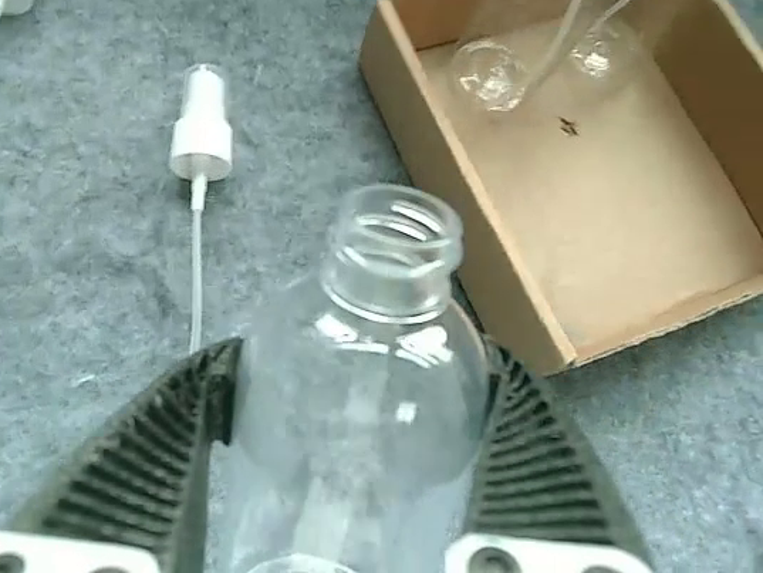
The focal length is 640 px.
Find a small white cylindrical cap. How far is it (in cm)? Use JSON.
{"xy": [202, 132], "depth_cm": 23.4}
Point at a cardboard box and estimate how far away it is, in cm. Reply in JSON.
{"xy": [613, 232], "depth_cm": 27.2}
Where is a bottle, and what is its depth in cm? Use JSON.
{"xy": [363, 384], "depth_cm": 10.7}
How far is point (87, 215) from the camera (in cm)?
23.6
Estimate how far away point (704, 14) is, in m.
0.286
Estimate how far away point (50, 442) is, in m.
0.205
